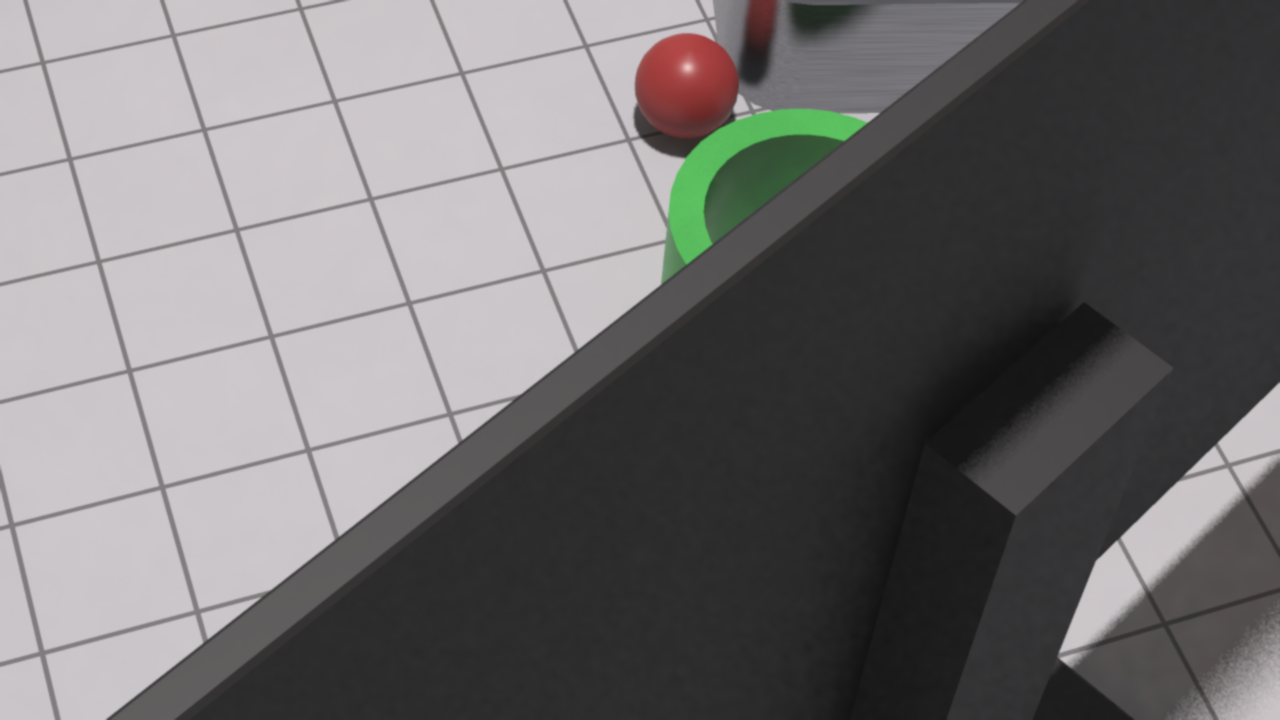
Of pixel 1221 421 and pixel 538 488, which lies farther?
pixel 1221 421

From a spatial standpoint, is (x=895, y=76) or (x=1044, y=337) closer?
(x=1044, y=337)

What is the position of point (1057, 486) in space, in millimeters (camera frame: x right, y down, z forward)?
(89, 27, 514)

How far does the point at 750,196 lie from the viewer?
892 mm

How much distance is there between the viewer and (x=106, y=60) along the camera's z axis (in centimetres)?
93.7

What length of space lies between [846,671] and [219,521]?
30.1 centimetres

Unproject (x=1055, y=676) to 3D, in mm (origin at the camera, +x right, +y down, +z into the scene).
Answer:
(136, 103, 789)

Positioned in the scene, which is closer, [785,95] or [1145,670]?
[1145,670]

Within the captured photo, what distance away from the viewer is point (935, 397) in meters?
0.503

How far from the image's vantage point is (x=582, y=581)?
0.414m

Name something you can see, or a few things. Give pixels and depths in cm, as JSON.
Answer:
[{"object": "ball", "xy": [686, 85], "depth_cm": 89.9}]

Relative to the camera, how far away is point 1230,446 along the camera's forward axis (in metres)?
0.859

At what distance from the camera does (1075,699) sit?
0.784 metres

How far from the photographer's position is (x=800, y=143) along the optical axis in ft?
2.869

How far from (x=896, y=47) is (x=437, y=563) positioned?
58.4 cm

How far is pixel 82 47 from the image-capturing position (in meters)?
0.940

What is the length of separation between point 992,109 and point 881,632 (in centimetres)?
18.7

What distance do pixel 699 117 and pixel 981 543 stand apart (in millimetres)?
411
